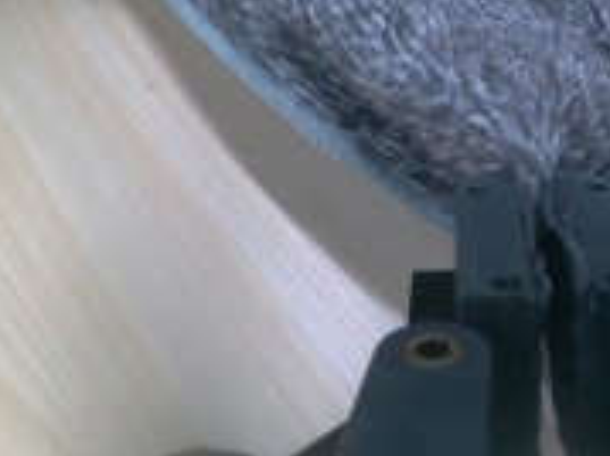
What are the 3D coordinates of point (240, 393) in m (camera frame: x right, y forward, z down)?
(-0.014, 0.180, 0.038)

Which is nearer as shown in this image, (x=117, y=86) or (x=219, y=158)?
(x=219, y=158)

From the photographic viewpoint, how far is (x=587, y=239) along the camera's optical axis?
0.274 feet

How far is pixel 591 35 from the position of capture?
0.185 metres

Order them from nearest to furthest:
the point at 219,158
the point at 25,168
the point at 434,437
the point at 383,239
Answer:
the point at 434,437, the point at 383,239, the point at 219,158, the point at 25,168

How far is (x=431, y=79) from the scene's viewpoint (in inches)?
6.32

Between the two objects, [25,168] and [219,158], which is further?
[25,168]

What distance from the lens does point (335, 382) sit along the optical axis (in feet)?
0.570

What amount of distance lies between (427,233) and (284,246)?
3.8cm

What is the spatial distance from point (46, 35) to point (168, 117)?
70mm

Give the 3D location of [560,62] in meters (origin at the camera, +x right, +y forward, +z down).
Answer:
(0.057, 0.158, -0.037)

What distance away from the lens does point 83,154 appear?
0.239 metres

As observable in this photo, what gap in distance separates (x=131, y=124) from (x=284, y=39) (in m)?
0.073

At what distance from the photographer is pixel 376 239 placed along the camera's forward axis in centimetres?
19.0

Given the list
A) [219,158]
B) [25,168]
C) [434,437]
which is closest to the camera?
[434,437]

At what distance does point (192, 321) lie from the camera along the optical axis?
0.195 meters

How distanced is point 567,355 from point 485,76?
91 millimetres

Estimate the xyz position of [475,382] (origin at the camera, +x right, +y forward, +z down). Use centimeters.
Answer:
(1.5, 6.6, 1.4)

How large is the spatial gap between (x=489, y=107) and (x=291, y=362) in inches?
2.97

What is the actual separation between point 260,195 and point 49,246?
60 mm

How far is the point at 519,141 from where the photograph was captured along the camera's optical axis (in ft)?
0.480

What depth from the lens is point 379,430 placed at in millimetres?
62

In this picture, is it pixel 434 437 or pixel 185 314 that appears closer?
pixel 434 437
